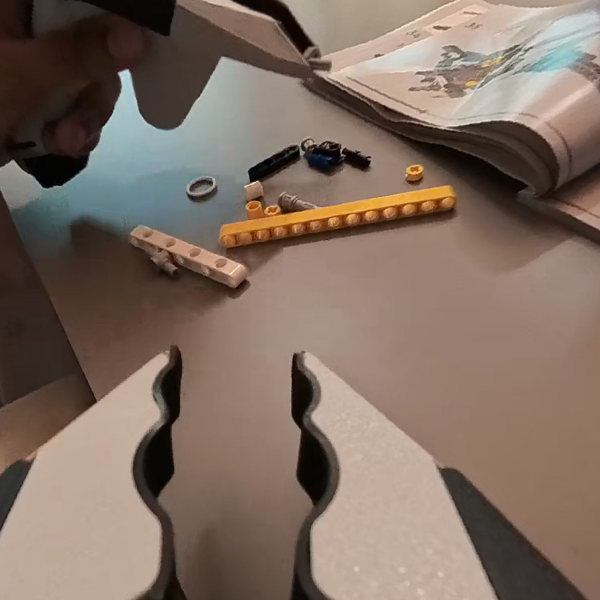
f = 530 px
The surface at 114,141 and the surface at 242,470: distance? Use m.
0.260 meters
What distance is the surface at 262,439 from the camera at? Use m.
0.176 meters
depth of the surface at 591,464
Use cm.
15.8 centimeters
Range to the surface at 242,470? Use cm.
16.9 centimeters
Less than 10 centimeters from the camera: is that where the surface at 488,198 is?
No
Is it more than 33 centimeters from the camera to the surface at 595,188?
No
